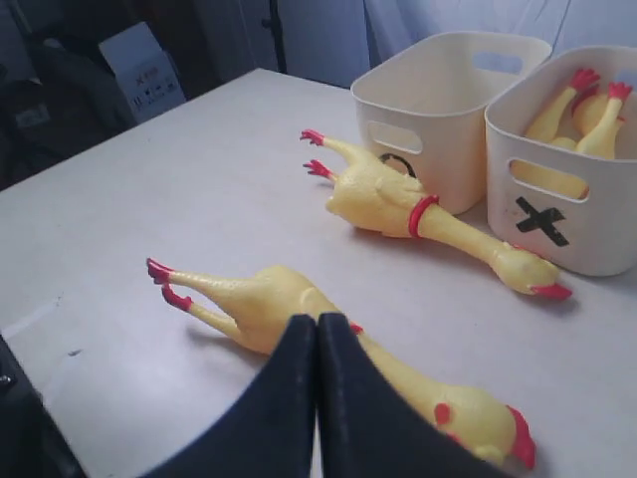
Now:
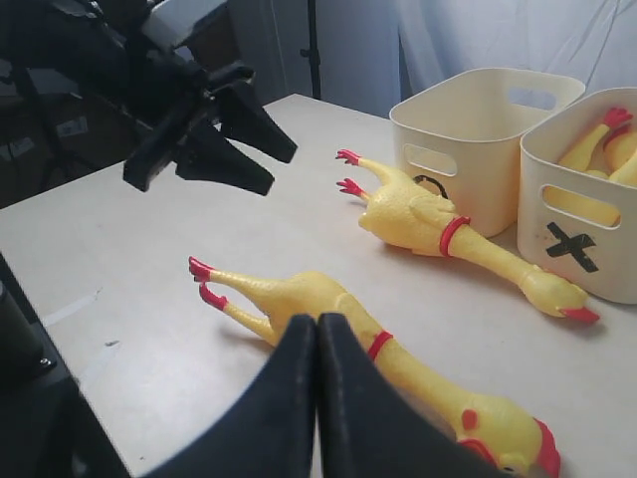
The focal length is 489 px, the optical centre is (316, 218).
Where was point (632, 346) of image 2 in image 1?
[605, 319]
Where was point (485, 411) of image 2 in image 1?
[458, 404]
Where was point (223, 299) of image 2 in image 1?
[187, 299]
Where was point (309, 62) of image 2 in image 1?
[271, 33]
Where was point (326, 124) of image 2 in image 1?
[292, 100]
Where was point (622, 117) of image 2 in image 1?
[590, 78]
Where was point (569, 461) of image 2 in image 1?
[545, 446]
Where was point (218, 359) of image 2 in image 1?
[186, 363]
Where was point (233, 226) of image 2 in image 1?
[198, 217]
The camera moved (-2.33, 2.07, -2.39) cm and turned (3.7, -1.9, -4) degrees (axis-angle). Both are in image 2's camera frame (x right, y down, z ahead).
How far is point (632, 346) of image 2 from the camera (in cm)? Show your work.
Same point in image 1: (605, 319)
Lens distortion: small
Without the rotation = (605, 319) rotated by (-3.7, 1.9, 4) degrees = (623, 376)
Shift in y = 376 - 346 = 30 px
Pixels from centre = 376 - 218 = 158 px
Depth = (focal length * move down - pixels from centre * move ahead) / shift = (489 * 2.07 - 158 * (-2.39)) / 30 = (1012.23 - (-377.62)) / 30 = 1389.85 / 30 = 46.3 cm
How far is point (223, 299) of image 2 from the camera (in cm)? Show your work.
Same point in image 1: (187, 299)
Lens distortion: small
Without the rotation = (187, 299) rotated by (-3.7, 1.9, 4) degrees = (196, 322)
Shift in x = 196 - 223 = -27 px
Pixels from centre = 196 - 316 = -120 px
Depth = (focal length * move right - pixels from centre * move ahead) / shift = (489 * (-2.33) - (-120) * (-2.39)) / (-27) = (-1139.37 - 286.8) / (-27) = -1426.17 / (-27) = 52.8 cm
